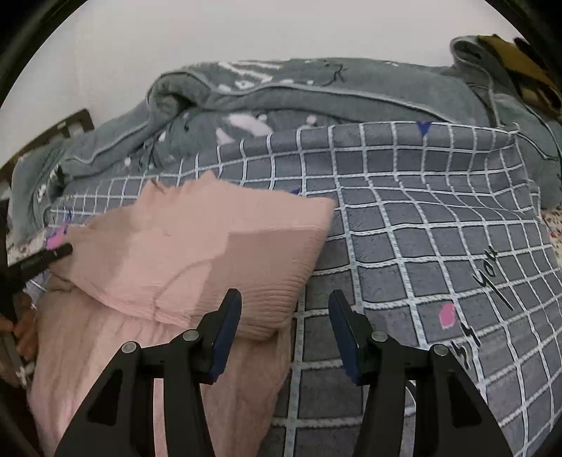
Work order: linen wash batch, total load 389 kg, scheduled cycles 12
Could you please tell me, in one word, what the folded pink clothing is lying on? Bed
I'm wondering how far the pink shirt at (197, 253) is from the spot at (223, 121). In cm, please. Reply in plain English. 23.6 cm or so.
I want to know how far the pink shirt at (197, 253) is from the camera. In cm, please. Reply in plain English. 18.4 cm, roughly.
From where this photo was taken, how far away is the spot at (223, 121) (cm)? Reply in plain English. Its depth is about 30.3 cm.
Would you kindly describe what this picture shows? Black gripper fingers reach toward a folded pink garment on a bed with a dark checked cover, with a bunched-up grey-green cloth behind it.
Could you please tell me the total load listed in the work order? 389 kg
